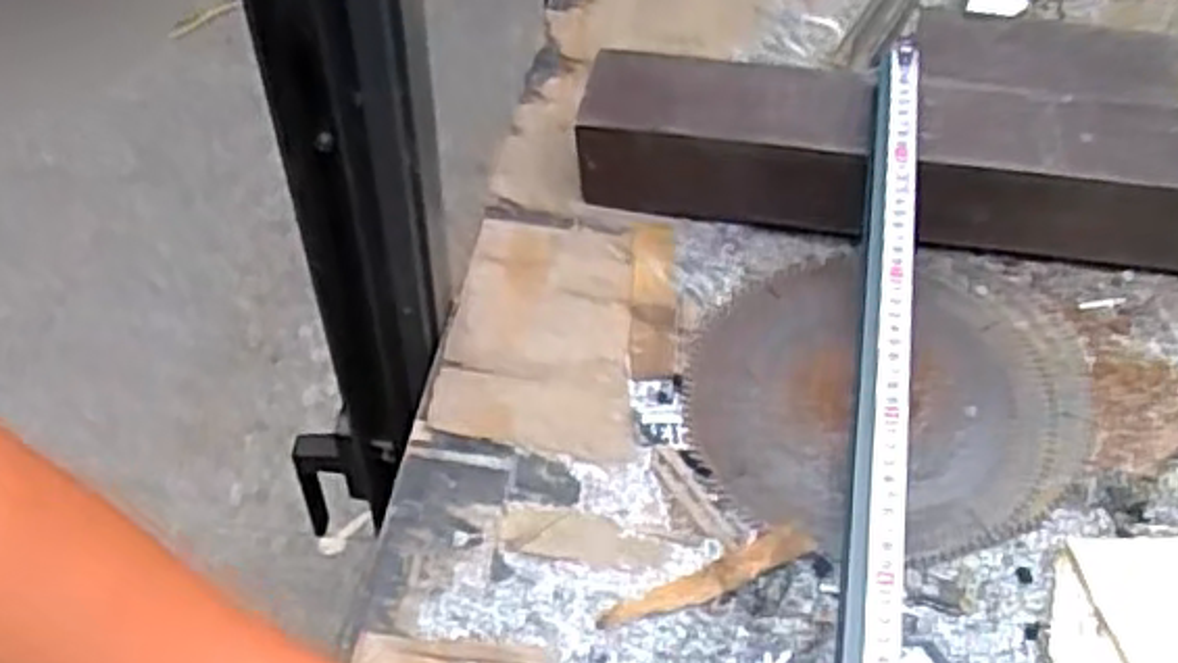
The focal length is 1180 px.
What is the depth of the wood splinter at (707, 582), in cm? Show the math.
Edges: (601, 626), (798, 529)
Physical span ~ 13.3 cm
Span in the image = sqrt((798 - 601)**2 + (626 - 529)**2) = 220 px
Depth = focal length * physical span / span in the image = 1180 * 13.3 / 220 = 71.3 cm
